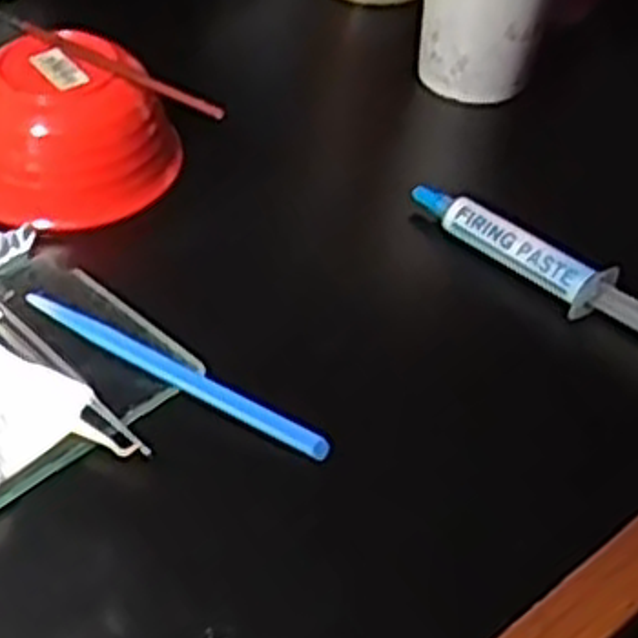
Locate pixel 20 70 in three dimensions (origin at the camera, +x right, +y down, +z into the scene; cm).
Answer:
(-13.3, -11.1, 50.5)

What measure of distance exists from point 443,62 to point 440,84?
1.3cm

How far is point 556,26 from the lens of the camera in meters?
0.64

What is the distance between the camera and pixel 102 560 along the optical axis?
0.37 m

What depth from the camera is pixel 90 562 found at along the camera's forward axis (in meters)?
0.37

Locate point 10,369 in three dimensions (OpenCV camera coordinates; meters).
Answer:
(-0.119, 0.019, 0.424)

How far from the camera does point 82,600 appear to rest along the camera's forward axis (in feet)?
1.18

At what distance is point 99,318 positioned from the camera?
44.8 cm

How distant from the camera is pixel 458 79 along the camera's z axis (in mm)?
584

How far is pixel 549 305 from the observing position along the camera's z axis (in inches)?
19.10

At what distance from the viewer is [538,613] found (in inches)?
14.59

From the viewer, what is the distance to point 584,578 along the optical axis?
1.259 feet

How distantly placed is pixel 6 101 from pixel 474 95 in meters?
0.23

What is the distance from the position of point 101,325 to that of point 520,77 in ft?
0.86

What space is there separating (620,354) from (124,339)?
20.4cm

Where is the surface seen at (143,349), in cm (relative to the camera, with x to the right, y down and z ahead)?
(-6.9, 1.2, 43.8)
